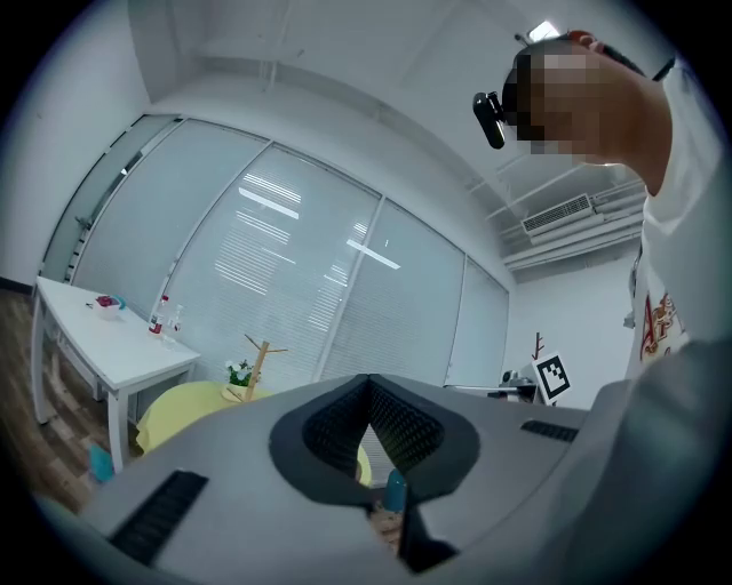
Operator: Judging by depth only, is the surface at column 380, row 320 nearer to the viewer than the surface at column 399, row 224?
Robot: Yes
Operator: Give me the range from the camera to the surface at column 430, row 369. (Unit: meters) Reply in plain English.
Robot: Roughly 1.29 m.
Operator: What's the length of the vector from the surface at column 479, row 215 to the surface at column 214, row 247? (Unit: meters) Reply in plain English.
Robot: ~2.89 m
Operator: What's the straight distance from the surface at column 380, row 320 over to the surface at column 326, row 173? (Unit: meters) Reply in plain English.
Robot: roughly 1.25 m
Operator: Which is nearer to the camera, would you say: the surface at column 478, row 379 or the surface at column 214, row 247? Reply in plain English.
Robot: Should be the surface at column 214, row 247.
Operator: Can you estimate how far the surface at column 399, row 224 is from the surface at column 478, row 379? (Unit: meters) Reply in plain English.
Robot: Looks like 1.75 m.
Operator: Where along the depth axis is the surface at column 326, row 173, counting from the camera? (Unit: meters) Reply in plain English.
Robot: Roughly 1.24 m.
